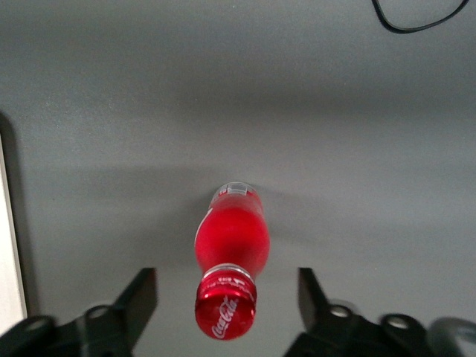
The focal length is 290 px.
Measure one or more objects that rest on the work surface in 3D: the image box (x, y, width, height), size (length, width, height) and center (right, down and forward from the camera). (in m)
red coca-cola bottle: [195, 182, 75, 158], [0.041, 0.039, 0.186], [-0.001, 0.032, 0.209] m

